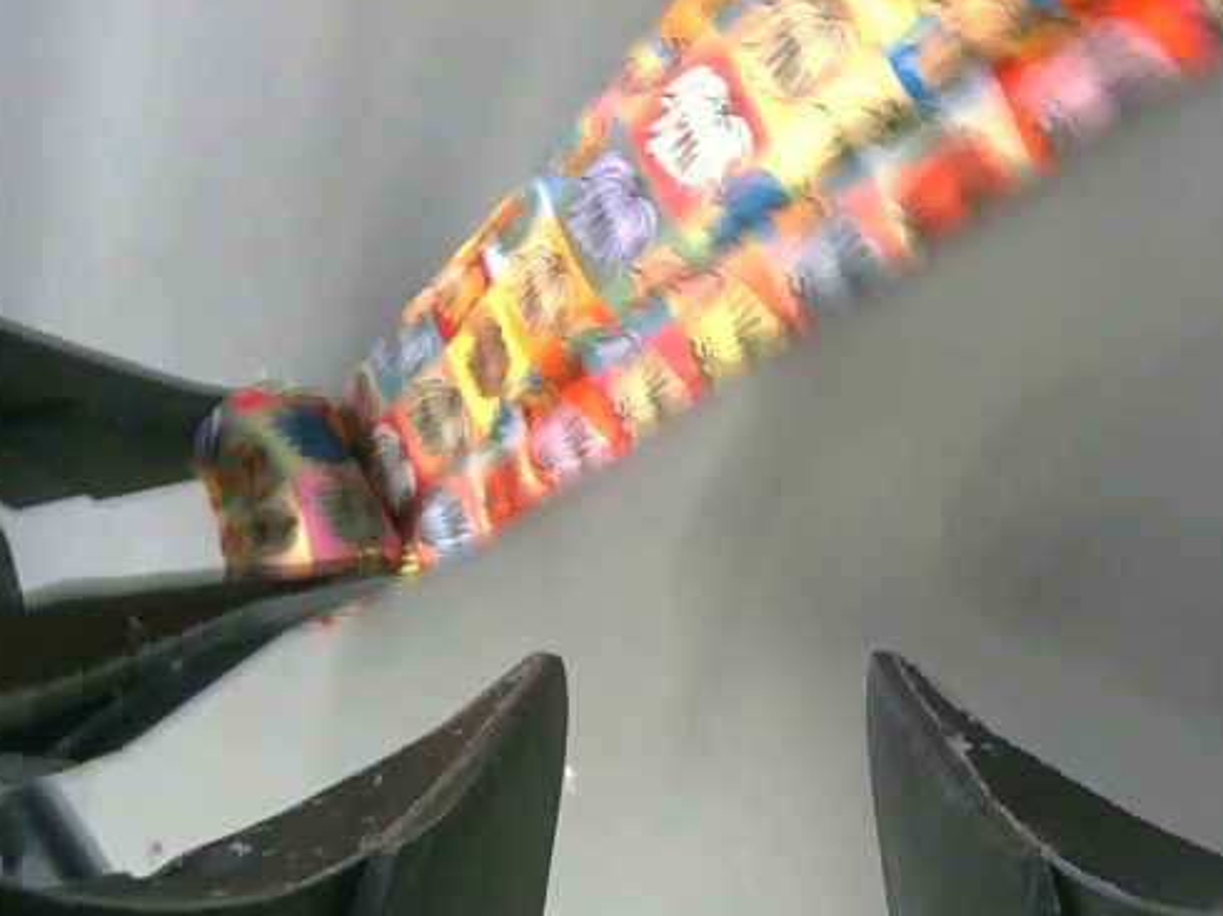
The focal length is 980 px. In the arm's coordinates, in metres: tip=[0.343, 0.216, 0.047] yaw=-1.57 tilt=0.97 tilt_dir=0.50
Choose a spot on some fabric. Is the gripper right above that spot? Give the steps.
Fabric: pixel (822, 111)
Where the gripper would land: (819, 649)
Gap right in the picture ≈ 0.010 m
Gap up in the picture ≈ 0.086 m
Picture right, in the arm's axes = (cos(yaw), sin(yaw)) = (cos(-1.57), sin(-1.57)) = (0.001, -1.000)
Picture up, in the arm's axes = (-sin(yaw), cos(yaw)) = (1.000, 0.001)
Move = gap right * picture right + gap up * picture up = 0.010 * (0.001, -1.000) + 0.086 * (1.000, 0.001) = (0.086, -0.010) m
New position = tip + move = (0.343, 0.216) + (0.086, -0.010) = (0.429, 0.206) m
Length of the move = sqrt(0.086^2 + (-0.010)^2) = 0.087 m
Lined up (within 0.02 m)? 0.087 >= 0.02, so no
